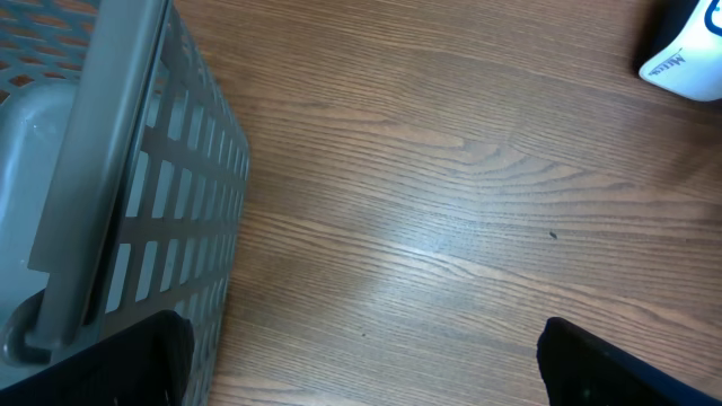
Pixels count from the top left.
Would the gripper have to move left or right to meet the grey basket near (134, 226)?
Left

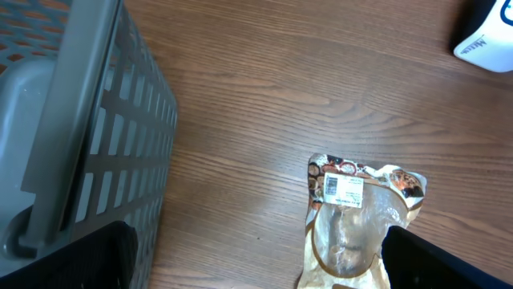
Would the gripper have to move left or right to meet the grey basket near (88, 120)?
Left

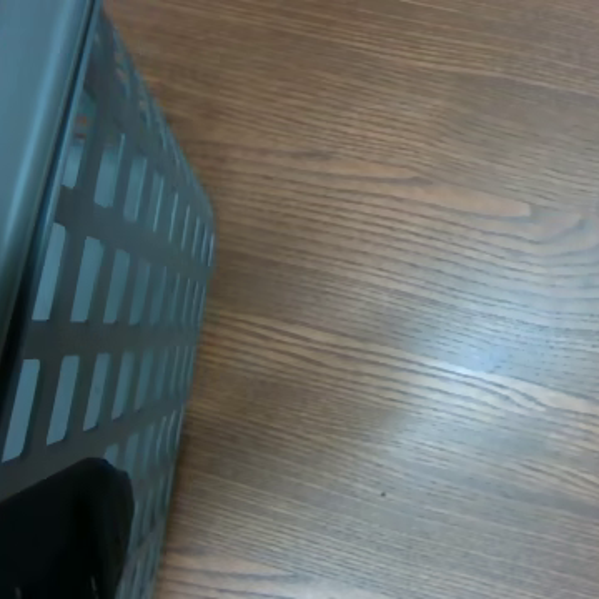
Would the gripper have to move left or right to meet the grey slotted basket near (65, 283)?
Left

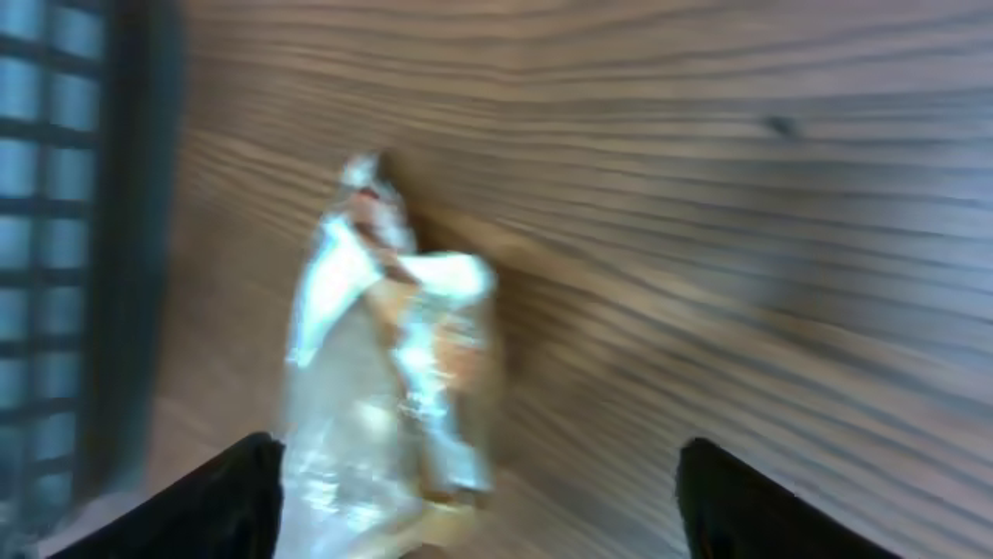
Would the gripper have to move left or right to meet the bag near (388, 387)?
Left

